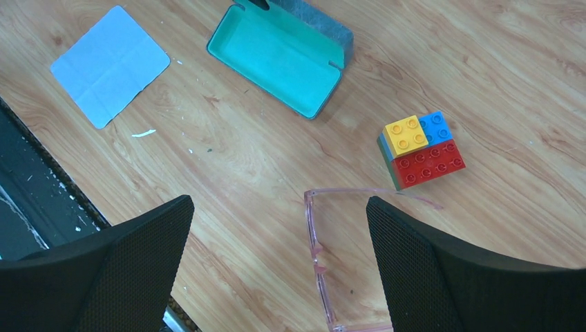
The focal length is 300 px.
required lateral move for the sunglasses @ <316, 257> = right
